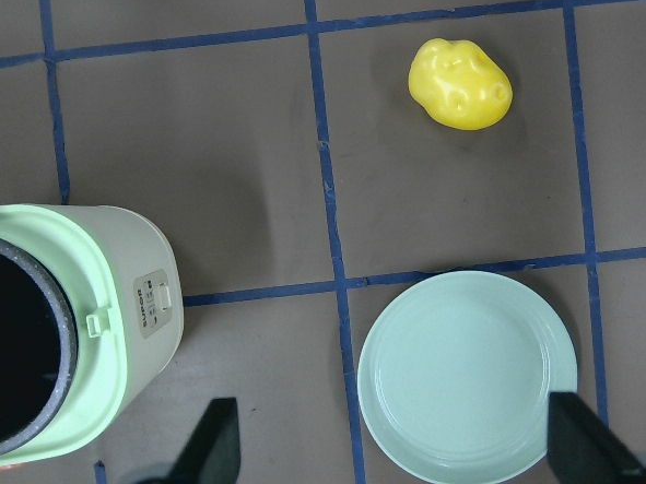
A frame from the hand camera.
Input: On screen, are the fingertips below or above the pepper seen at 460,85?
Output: below
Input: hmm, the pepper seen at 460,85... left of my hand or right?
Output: right
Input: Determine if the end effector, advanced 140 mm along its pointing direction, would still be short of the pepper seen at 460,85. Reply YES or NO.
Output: YES
